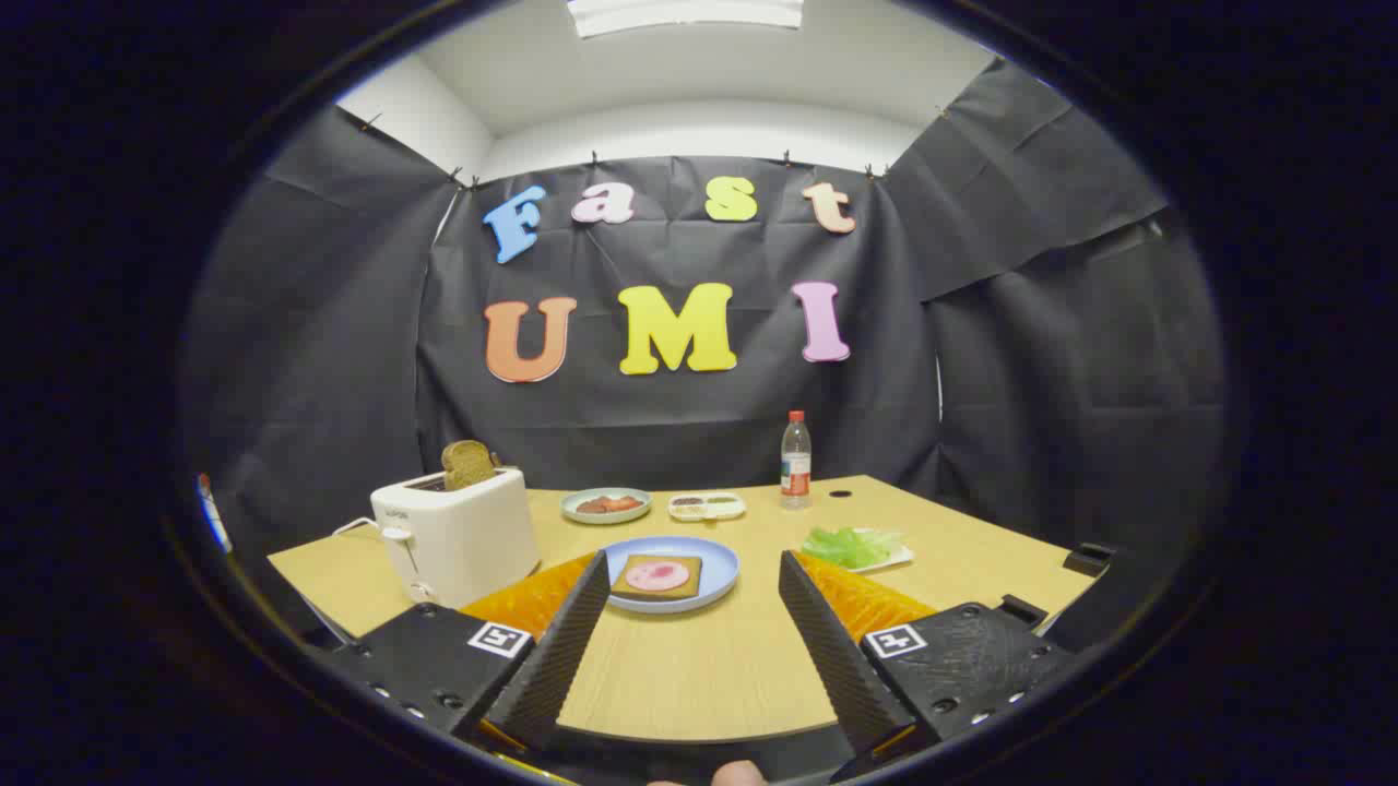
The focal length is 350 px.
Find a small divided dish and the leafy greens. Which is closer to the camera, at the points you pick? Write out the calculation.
Small divided dish: pixel (707, 505), depth ≈ 70.5 cm
Leafy greens: pixel (846, 545), depth ≈ 43.1 cm
Depths: 43.1 < 70.5
Closer: leafy greens
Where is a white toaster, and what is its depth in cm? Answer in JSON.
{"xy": [453, 535], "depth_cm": 23.9}
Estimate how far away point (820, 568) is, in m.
0.124
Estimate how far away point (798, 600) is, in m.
0.112
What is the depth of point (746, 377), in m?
1.059
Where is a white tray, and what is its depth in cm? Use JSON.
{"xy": [893, 559], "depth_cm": 37.7}
